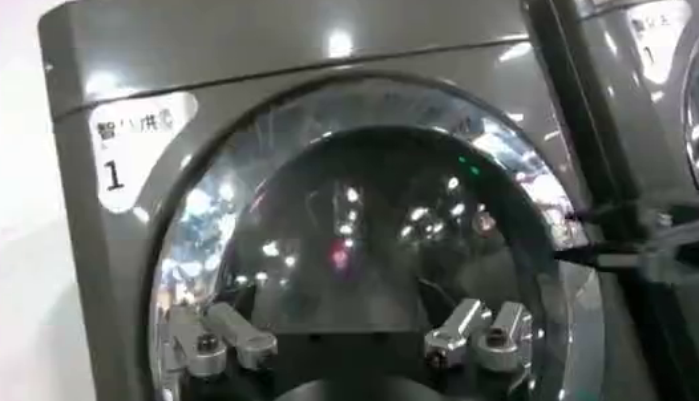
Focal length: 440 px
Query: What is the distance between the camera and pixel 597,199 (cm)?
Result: 75.0 cm
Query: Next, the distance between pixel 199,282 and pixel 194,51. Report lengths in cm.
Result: 26.9 cm
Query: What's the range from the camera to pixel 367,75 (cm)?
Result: 55.0 cm
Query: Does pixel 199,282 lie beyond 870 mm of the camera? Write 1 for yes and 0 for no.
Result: 0
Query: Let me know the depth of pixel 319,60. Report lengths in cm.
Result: 54.9 cm
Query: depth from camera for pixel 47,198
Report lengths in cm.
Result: 106.3 cm
